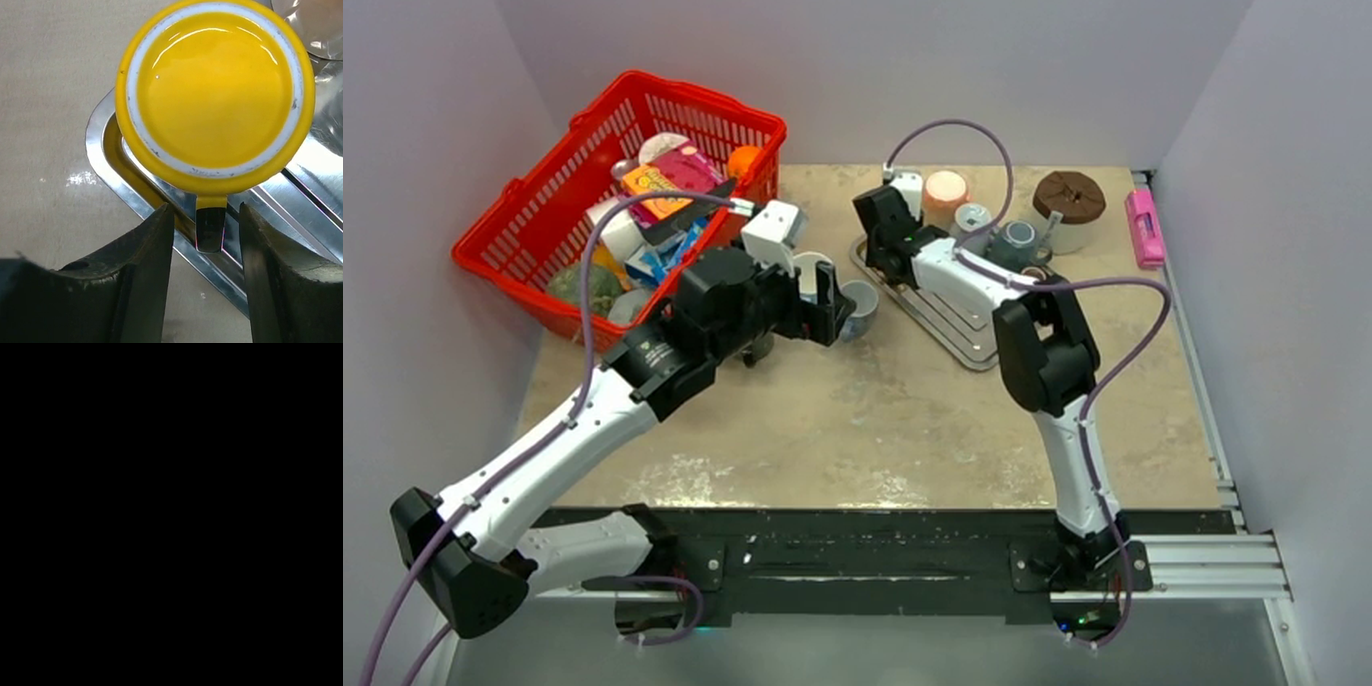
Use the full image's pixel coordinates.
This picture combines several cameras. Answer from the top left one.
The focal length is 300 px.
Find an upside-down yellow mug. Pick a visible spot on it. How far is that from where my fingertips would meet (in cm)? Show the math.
Where the fingertips would meet: pixel (205, 211), depth ≈ 14.9 cm
Upside-down yellow mug: pixel (218, 94), depth ≈ 11.6 cm
Forward = object depth - fingertip depth = 11.6 - 14.9 = -3.3 cm
Right of the fingertips ≈ 0.5 cm
Down from the fingertips ≈ -4.9 cm
Total distance = sqrt(forward^2 + right^2 + down^2) = sqrt((-3.3)^2 + 0.5^2 + (-4.9)^2) = 5.9 cm
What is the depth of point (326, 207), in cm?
20.1
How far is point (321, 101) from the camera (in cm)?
20.0
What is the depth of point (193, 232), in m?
0.20
